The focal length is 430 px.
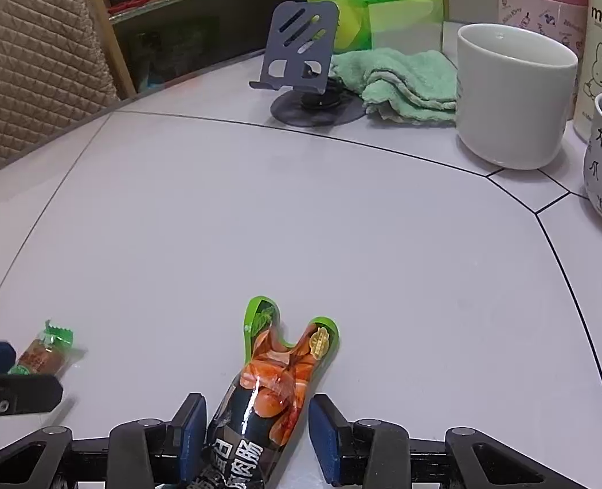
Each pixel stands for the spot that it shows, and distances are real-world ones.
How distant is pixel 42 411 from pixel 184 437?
11.2 centimetres

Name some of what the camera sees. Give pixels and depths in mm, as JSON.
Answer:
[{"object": "green towel", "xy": [407, 83], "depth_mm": 317}, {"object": "grey phone stand", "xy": [304, 60], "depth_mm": 315}, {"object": "tissue pack", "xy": [379, 3], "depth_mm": 370}, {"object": "white cup", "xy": [513, 94], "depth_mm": 230}]

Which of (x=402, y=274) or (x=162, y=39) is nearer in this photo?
(x=402, y=274)

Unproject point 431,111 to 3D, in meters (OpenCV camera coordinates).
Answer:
(0.105, -0.108, 0.321)

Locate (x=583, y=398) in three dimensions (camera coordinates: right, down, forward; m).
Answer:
(0.132, 0.064, 0.156)

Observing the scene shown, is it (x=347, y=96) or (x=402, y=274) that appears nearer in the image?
(x=402, y=274)

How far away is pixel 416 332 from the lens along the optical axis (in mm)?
194

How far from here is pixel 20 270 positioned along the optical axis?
0.266 metres

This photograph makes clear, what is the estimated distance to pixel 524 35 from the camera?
0.254 m

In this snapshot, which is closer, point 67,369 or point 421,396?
point 421,396

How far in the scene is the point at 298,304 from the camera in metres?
0.214

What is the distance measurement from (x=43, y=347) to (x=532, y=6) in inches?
16.33

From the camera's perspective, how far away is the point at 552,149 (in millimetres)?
254

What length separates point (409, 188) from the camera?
0.892 feet

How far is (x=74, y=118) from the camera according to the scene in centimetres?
91.7

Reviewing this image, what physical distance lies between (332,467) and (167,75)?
1209mm

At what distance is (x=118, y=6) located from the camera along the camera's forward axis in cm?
75.0

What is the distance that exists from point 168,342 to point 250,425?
0.318ft
